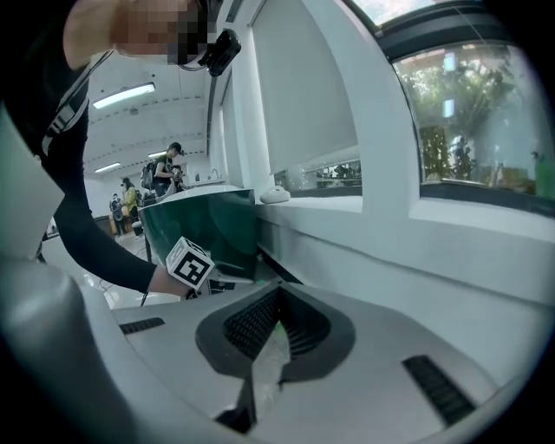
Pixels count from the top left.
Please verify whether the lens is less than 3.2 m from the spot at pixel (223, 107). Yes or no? yes
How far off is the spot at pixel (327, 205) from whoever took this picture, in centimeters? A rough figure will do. 41 cm
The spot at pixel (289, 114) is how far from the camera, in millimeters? 619 mm
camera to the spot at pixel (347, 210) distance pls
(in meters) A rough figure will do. 0.29 m
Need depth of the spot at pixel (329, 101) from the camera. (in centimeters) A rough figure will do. 40 cm
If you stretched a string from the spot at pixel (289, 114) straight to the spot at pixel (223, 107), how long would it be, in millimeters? 2341 mm
